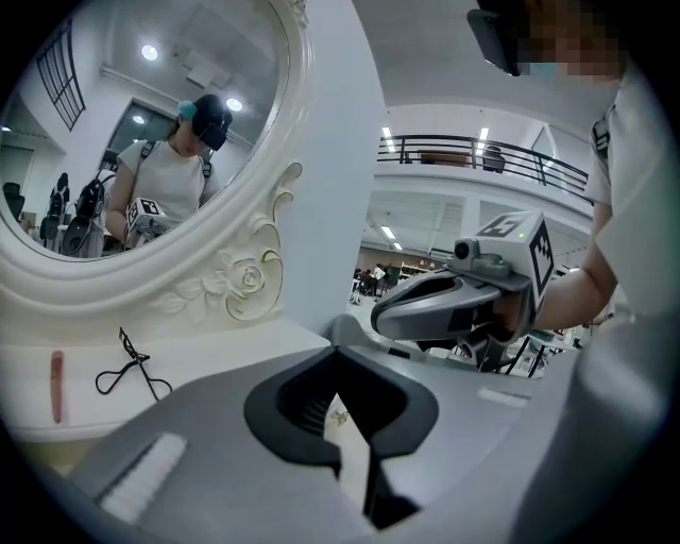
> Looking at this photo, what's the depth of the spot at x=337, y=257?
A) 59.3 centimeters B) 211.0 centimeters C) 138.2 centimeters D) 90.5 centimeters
A
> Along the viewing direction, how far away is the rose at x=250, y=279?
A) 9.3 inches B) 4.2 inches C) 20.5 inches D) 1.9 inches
A
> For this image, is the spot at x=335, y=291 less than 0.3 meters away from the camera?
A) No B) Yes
A
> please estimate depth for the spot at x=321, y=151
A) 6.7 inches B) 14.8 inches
B
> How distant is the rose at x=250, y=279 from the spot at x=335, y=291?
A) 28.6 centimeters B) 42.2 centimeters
B
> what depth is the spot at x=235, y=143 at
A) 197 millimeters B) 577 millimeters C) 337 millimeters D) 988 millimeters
A
